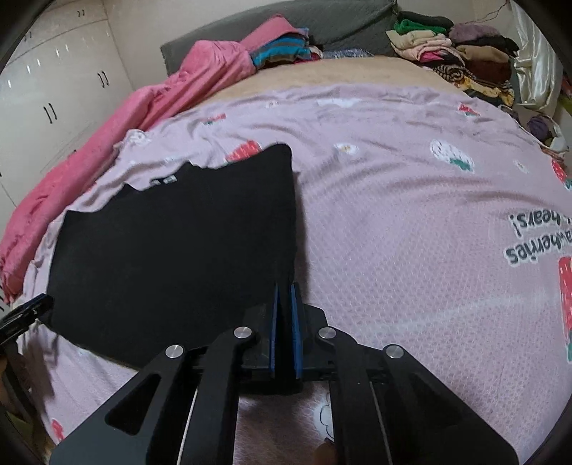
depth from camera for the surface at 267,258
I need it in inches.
roughly 5.6 inches

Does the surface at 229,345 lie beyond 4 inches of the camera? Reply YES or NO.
NO

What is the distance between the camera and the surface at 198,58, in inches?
roughly 35.5 inches

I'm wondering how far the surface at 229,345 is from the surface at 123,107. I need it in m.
roughly 0.994 meters

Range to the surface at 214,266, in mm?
roughly 151 millimeters

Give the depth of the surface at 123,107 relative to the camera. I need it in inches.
roughly 23.3 inches

